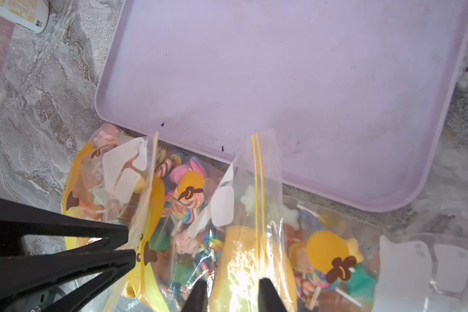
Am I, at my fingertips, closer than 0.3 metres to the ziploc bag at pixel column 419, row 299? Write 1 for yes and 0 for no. 1
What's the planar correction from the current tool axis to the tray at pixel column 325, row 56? right 0.088 metres; up 0.080 metres
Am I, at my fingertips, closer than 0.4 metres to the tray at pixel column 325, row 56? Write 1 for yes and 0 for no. 1
